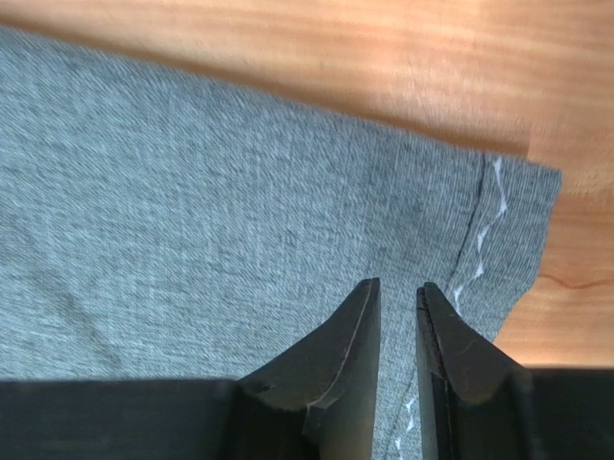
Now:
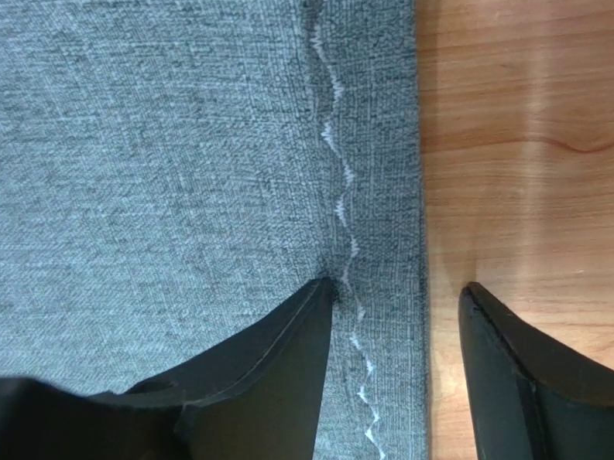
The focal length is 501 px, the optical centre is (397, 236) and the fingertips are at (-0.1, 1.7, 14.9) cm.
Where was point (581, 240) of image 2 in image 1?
[561, 340]
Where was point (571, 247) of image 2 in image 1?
[554, 345]
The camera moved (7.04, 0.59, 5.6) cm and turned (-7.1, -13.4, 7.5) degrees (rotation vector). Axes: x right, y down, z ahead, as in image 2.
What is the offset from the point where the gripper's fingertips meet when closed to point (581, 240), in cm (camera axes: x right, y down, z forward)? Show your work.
In image 1: (561, 340)
Lens distortion: small
With the camera's turn undone = (561, 340) rotated by (7.1, 13.4, -7.5) degrees = (710, 252)
Parallax in x = 710 − 581 = 129 px
Pixels from centre = 710 − 397 = 313 px
Depth = (focal length × move right − pixels from centre × move ahead) ÷ parallax = (501 × 7.04 − 313 × 5.6) ÷ 129 = (3527.04 − 1752.8) ÷ 129 = 1774.24 ÷ 129 = 13.8 cm
Right of the camera = (x − centre x) × depth ÷ focal length = (581 − 397) × 13.8 ÷ 501 = 5.1 cm
Down from the camera = (y − centre y) × depth ÷ focal length = (240 − 236) × 13.8 ÷ 501 = 0.1 cm
Offset = (right, down, depth) − fingertips = (5.1, 0.1, 13.8) − (-0.1, 1.7, 14.9) = (5.2, -1.6, -1.1) cm
Would the fingertips close on that exact spot? no
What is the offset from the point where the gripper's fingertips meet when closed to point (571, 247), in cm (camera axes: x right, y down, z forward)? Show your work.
In image 1: (554, 345)
Lens distortion: small
With the camera's turn undone = (554, 345) rotated by (7.1, 13.4, -7.5) degrees = (702, 258)
Parallax in x = 702 − 571 = 131 px
Pixels from centre = 702 − 397 = 305 px
Depth = (focal length × move right − pixels from centre × move ahead) ÷ parallax = (501 × 7.04 − 305 × 5.6) ÷ 131 = (3527.04 − 1708) ÷ 131 = 1819.04 ÷ 131 = 13.9 cm
Right of the camera = (x − centre x) × depth ÷ focal length = (571 − 397) × 13.9 ÷ 501 = 4.8 cm
Down from the camera = (y − centre y) × depth ÷ focal length = (247 − 236) × 13.9 ÷ 501 = 0.3 cm
Offset = (right, down, depth) − fingertips = (4.8, 0.3, 13.9) − (-0.1, 1.7, 14.9) = (4.9, -1.4, -1.0) cm
Would the fingertips close on that exact spot? maybe
